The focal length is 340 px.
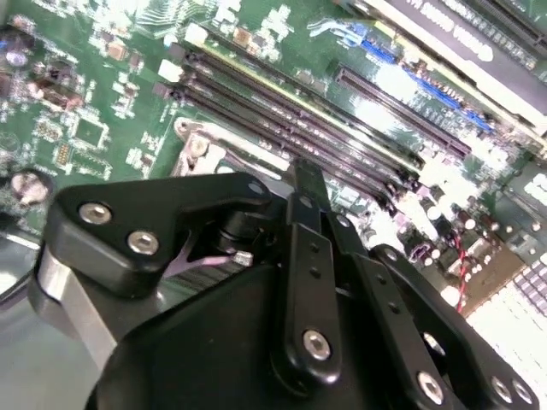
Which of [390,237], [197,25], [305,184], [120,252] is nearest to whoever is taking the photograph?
[120,252]

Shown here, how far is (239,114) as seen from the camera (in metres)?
0.184

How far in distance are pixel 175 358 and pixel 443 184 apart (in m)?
0.199

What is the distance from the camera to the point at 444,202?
20.6 cm

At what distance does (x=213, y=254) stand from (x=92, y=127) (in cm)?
13.0

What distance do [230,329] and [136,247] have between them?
0.026 meters

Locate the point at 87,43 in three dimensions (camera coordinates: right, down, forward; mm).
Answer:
(-93, -79, 168)

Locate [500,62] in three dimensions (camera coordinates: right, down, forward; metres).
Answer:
(0.074, -0.045, 0.109)

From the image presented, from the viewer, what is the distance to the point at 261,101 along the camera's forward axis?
0.181m

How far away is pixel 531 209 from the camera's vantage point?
7.54 inches

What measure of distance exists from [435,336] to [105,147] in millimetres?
188

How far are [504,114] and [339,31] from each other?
79 mm

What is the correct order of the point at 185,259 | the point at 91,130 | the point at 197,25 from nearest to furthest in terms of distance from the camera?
the point at 185,259, the point at 197,25, the point at 91,130

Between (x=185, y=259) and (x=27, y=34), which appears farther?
(x=27, y=34)

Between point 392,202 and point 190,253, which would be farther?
point 392,202

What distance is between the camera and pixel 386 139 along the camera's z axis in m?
0.193

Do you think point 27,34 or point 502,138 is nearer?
point 27,34

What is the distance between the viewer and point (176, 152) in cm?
19.7

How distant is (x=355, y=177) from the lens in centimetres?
20.5

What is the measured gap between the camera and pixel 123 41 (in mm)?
168

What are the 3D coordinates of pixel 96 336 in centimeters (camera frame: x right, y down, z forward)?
(-3.6, 2.8, 6.9)

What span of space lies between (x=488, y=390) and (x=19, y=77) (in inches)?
9.26

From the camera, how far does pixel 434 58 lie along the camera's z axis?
0.110 meters
